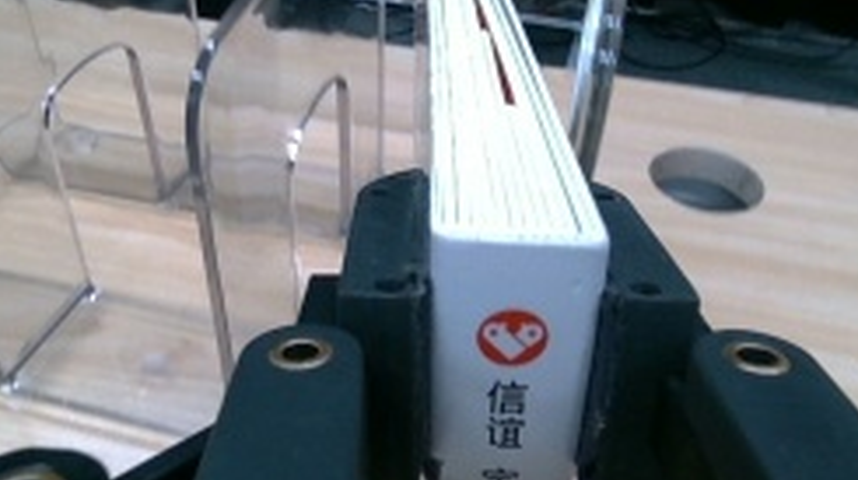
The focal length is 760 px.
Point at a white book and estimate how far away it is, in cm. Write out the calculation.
Pixel: (499, 250)
Endpoints: (434, 280), (605, 279)
Span in the image = sqrt((605 - 434)^2 + (280 - 279)^2) = 171 px
True span ≈ 1.7 cm
Distance = focal length * true span / span in the image = 760 * 1.7 / 171 = 7.6 cm
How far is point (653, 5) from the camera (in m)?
2.052
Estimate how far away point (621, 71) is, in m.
1.780
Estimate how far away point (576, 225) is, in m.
0.075
